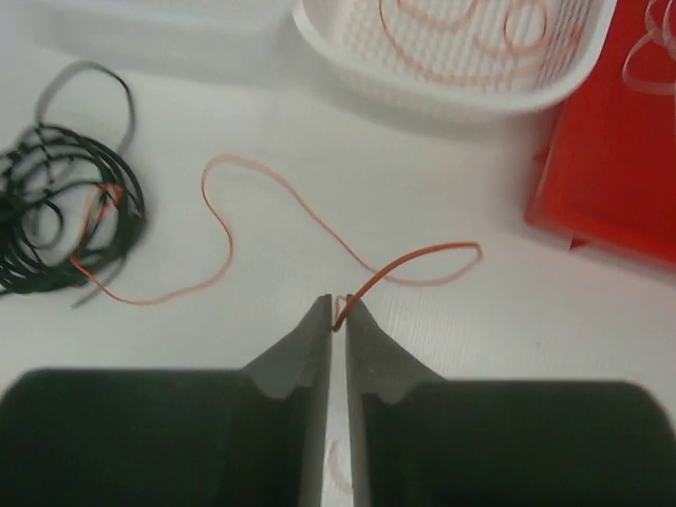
In the camera image, is the white perforated plastic basket at (x=472, y=60) up or down from the black coil?
up
In relation to the white perforated plastic basket at (x=472, y=60), is the black coil right or left in the image?
left
Would moving the gripper ahead by 20 centimetres leave its fingertips short of the white perforated plastic basket at (x=472, y=60)?
yes
